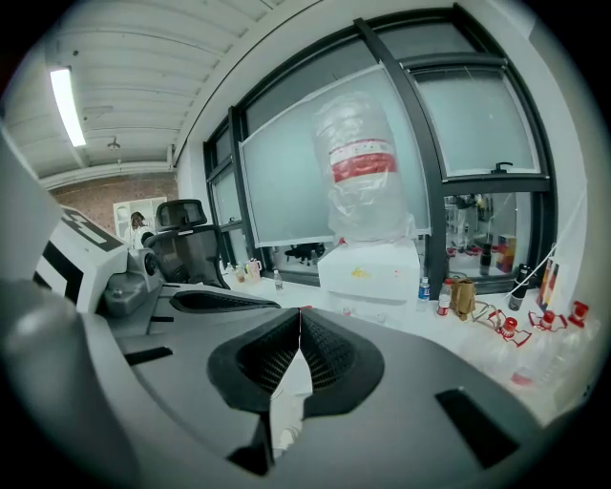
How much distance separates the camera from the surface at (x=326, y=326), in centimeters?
7.9

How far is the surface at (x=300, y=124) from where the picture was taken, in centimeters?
98.9

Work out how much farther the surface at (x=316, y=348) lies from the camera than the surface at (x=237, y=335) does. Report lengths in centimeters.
2.0

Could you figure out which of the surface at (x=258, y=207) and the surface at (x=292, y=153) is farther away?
surface at (x=258, y=207)

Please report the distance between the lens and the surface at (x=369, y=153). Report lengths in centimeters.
33.2

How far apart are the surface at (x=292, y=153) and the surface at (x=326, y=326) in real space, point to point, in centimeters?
128.7

